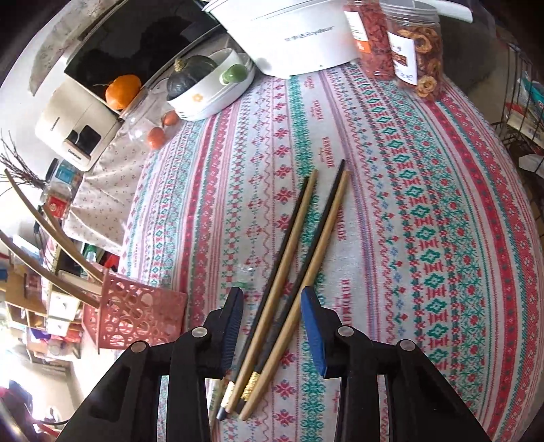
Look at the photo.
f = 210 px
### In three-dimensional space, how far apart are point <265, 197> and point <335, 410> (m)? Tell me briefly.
Approximately 0.200 m.

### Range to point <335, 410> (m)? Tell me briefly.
0.113 m.

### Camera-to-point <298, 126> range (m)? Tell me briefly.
It's 0.215 m away.

